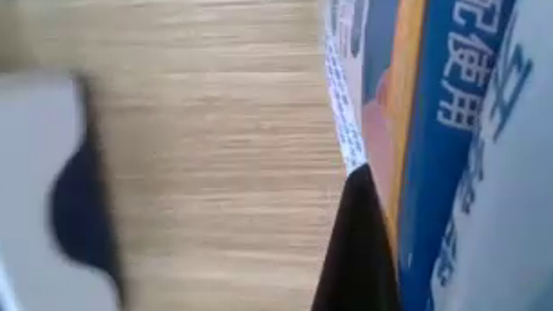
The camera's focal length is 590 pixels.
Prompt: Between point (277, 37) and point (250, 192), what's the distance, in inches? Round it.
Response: 2 in

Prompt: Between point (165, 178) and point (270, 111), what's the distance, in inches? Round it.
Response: 2 in

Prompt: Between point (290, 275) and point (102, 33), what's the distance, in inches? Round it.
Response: 5 in

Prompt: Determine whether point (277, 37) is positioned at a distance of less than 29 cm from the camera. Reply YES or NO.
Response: YES

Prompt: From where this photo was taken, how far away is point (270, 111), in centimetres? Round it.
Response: 22 cm

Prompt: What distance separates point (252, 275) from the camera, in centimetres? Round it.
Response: 23 cm

